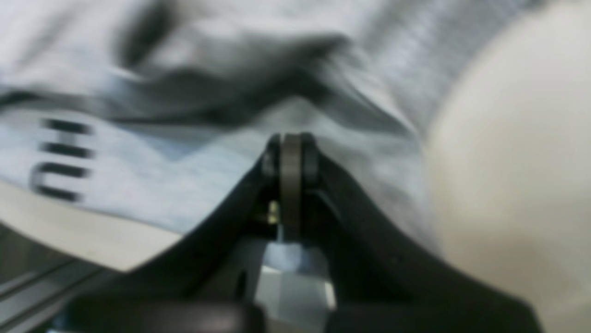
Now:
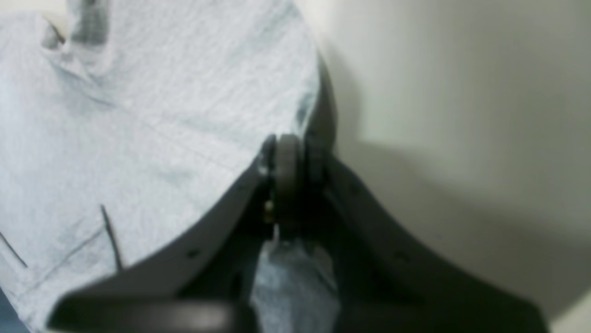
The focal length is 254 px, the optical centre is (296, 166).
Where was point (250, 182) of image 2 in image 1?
on the gripper
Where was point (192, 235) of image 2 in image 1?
on the gripper
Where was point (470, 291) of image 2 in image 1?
on the gripper
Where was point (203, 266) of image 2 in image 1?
on the gripper
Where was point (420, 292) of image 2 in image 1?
on the gripper
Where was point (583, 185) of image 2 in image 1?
out of view
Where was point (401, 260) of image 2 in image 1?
on the gripper
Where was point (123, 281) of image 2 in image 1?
on the gripper
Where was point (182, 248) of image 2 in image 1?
on the gripper
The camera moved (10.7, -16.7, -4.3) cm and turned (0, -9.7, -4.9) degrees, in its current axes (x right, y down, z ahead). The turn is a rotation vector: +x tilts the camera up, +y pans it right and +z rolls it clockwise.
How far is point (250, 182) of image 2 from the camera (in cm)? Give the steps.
Same point in image 1: it moves with the camera, so can't triangulate
Depth by eye ≈ 8.8 cm
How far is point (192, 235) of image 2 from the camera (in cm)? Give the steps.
Same point in image 1: it moves with the camera, so can't triangulate
Depth by eye ≈ 6.5 cm
